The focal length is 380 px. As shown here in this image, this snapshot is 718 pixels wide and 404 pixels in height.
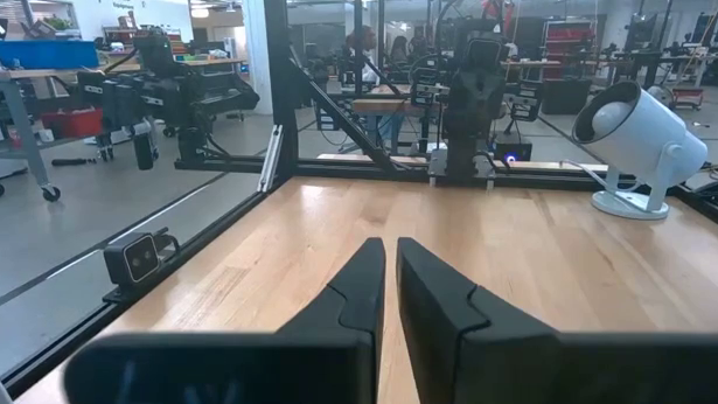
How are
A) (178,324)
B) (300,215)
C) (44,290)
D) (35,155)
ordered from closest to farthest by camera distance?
1. (178,324)
2. (300,215)
3. (44,290)
4. (35,155)

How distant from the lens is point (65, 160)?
357.8cm

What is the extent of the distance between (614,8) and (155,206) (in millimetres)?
4353

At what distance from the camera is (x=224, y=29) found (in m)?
4.37

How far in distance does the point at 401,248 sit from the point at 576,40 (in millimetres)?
4373

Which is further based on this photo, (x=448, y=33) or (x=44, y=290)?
(x=44, y=290)

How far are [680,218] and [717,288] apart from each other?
21.3 centimetres

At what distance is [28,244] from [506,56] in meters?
2.65

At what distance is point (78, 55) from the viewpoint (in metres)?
2.59

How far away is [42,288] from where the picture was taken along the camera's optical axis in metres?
1.73

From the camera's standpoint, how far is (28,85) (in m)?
2.91

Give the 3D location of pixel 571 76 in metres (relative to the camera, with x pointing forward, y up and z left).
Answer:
(3.705, 1.225, -2.071)

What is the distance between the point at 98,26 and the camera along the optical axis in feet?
12.00

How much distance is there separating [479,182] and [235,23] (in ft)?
14.74

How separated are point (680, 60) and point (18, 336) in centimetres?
513.4

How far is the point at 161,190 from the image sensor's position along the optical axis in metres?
2.92

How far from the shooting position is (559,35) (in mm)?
3634

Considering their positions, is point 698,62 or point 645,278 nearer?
point 645,278

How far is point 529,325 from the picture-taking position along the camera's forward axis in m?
0.06

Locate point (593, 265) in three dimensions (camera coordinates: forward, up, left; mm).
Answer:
(462, -77, -284)

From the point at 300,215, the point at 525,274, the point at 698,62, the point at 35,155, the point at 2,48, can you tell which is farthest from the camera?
the point at 698,62

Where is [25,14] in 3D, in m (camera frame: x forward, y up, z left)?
(3.177, 1.611, 2.872)

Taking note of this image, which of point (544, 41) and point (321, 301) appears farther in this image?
point (544, 41)
